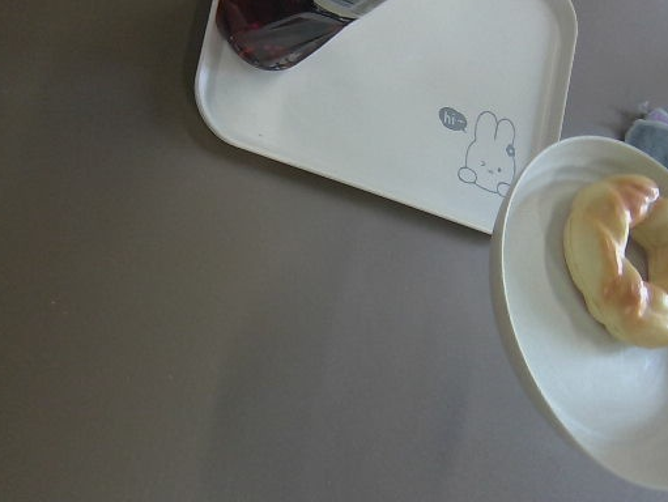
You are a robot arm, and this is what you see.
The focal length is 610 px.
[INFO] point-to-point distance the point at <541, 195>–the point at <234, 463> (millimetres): 253
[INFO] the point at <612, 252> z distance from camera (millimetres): 338
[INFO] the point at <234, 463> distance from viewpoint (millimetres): 391
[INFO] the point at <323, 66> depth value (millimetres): 428
